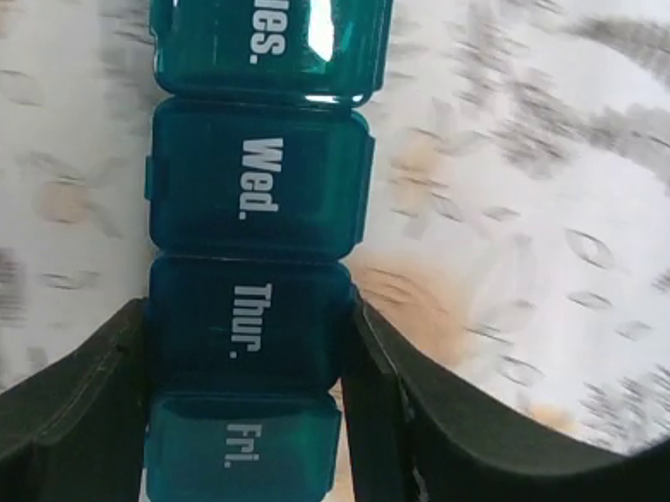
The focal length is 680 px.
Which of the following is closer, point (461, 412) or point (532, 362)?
point (461, 412)

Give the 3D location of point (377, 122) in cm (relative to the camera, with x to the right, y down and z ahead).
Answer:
(0.9, -2.7, 14.5)

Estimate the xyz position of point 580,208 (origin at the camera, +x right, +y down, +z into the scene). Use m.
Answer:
(0.055, -0.010, 0.160)

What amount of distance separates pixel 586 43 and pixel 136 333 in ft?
0.360

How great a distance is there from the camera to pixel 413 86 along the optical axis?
14.3 cm

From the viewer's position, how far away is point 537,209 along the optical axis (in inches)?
6.24

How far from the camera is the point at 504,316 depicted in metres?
0.167

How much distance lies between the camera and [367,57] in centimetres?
11.6

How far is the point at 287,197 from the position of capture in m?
0.120

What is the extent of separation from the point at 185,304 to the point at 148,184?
0.92 inches

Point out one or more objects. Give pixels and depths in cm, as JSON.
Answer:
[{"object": "organiser", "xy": [263, 172], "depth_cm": 11.8}]

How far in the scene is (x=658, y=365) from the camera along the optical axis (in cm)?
18.0

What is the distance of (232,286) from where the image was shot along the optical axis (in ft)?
0.407

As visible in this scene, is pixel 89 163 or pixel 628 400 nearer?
pixel 89 163

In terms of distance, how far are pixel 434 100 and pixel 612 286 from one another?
0.065 m

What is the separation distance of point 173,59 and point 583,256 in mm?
107

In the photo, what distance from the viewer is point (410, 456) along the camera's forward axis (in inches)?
3.29

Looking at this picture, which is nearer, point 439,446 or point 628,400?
point 439,446
